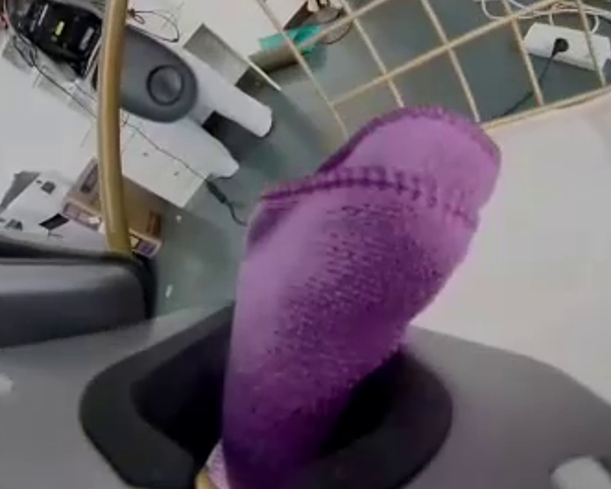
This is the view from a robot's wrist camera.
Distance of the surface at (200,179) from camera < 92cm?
Nope
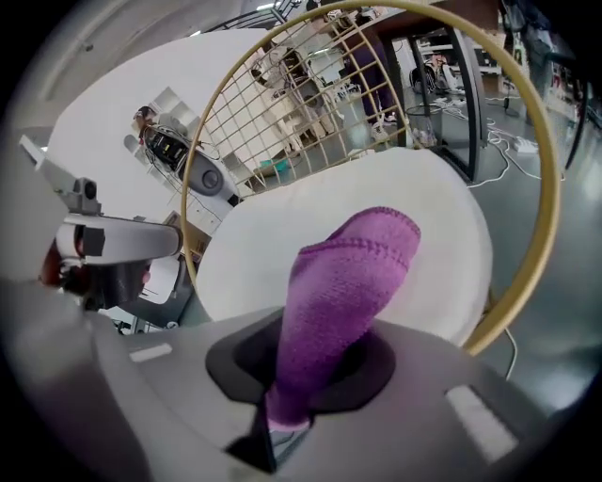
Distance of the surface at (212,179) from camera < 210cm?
Yep
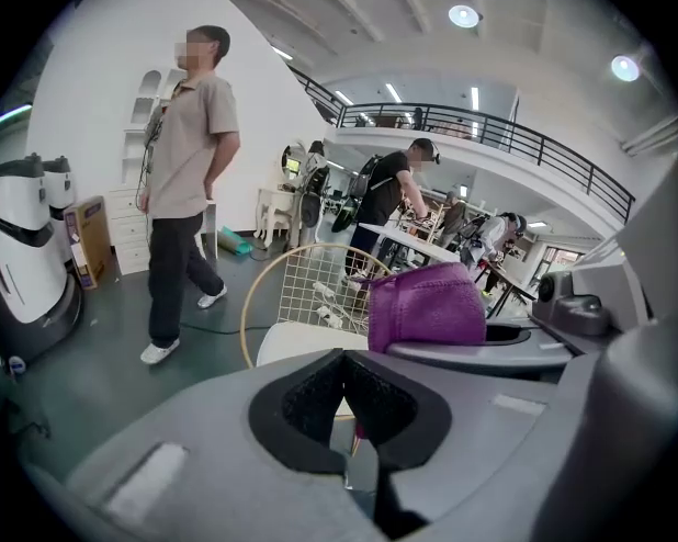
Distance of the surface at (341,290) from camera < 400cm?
Yep
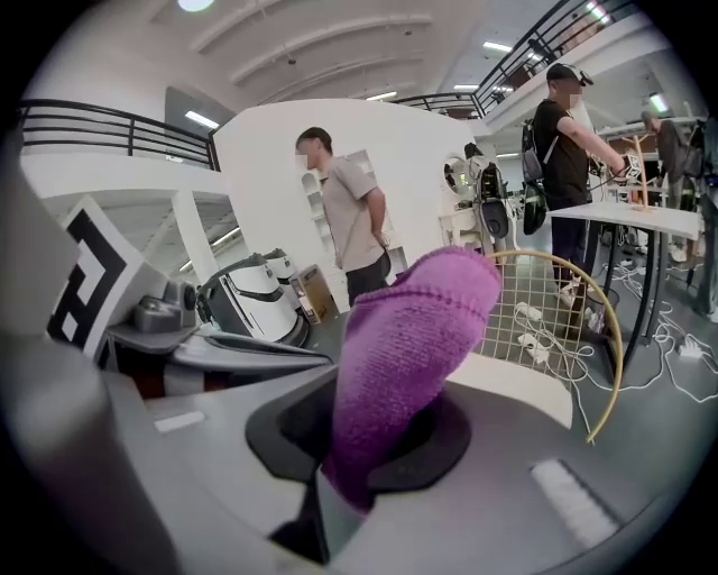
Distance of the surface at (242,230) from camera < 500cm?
Yep
